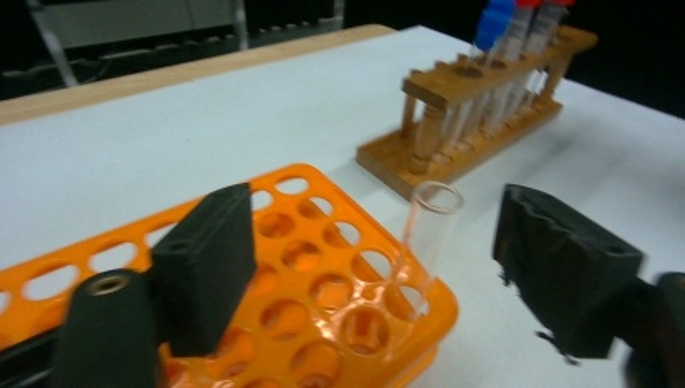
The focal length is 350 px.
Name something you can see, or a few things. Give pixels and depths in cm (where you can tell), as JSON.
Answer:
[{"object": "uncapped glass tube", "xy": [424, 231]}, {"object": "orange rack", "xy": [323, 316], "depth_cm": 13.7}]

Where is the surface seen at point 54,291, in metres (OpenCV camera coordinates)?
(-0.156, 0.053, 0.189)

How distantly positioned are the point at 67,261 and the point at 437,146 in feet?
0.723

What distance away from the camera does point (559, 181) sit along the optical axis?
29.5 cm

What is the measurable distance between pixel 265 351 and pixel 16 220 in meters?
0.209

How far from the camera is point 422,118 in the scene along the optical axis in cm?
23.7

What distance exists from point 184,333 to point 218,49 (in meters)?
2.250

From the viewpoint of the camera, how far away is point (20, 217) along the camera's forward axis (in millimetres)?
224

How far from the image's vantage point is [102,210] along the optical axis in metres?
0.234

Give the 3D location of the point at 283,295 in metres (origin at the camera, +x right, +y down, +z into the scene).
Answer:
(-0.024, 0.041, 0.142)

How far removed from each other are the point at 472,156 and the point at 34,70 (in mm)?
2208

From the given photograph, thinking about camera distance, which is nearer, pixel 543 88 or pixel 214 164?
pixel 214 164

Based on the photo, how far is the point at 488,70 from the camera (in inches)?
9.50

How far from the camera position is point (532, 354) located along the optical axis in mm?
181

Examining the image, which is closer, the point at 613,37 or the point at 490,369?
the point at 490,369

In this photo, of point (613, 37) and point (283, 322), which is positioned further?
point (613, 37)

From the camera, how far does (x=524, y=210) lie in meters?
0.083

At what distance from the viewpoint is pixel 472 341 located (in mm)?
184
